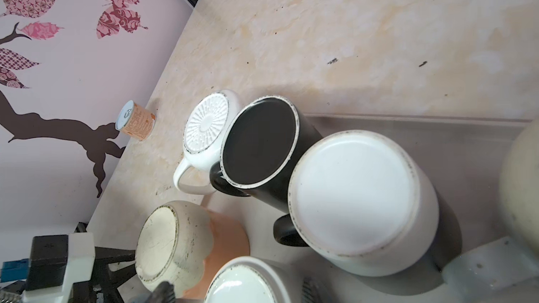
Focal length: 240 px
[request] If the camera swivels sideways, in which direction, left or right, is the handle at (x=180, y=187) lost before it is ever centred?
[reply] right
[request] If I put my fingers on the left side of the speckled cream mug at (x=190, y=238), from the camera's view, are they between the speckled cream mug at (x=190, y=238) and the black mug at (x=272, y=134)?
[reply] no
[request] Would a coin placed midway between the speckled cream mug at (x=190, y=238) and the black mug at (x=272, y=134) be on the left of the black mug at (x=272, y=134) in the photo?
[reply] yes
